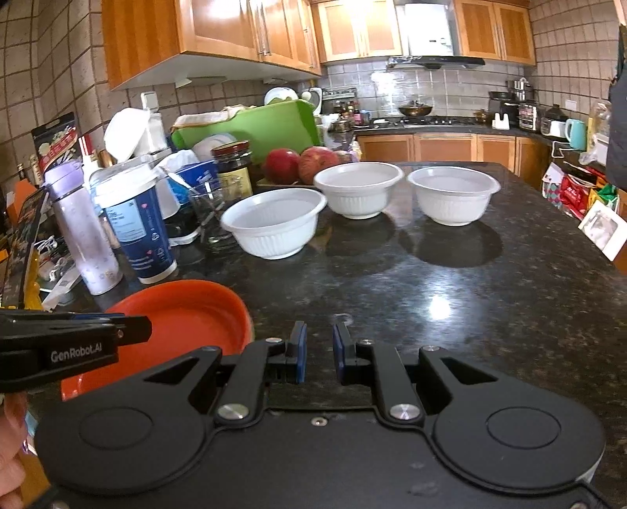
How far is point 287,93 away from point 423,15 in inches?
66.76

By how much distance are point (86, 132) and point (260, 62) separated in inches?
33.66

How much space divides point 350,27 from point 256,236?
9.491 ft

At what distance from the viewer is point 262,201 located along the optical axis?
41.4 cm

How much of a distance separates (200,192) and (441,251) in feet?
1.180

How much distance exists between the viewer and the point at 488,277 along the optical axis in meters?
0.276

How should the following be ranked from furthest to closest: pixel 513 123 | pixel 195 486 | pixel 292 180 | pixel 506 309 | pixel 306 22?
pixel 513 123 > pixel 306 22 > pixel 292 180 > pixel 506 309 > pixel 195 486

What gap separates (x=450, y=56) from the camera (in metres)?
2.095

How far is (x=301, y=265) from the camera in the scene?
35.0cm

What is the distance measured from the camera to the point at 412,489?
0.114 feet

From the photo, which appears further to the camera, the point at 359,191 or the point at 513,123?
the point at 513,123

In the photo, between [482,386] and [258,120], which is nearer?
[482,386]

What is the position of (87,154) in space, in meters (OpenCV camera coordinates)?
(-0.531, -0.232, 0.473)

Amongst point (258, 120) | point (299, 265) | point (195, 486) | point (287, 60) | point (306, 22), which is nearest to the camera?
point (195, 486)

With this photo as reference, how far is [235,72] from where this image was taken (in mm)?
1320

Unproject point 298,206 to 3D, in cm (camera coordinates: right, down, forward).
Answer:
(-3.3, -7.1, 40.7)

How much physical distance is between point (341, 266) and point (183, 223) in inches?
10.85

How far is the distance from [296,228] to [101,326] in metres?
0.236

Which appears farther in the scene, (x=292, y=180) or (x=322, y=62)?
(x=322, y=62)

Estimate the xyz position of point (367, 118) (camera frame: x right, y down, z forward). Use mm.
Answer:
(463, -1422, 2735)

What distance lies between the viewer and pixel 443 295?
0.871ft

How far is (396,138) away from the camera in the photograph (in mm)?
2458

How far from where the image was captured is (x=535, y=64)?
1883 mm
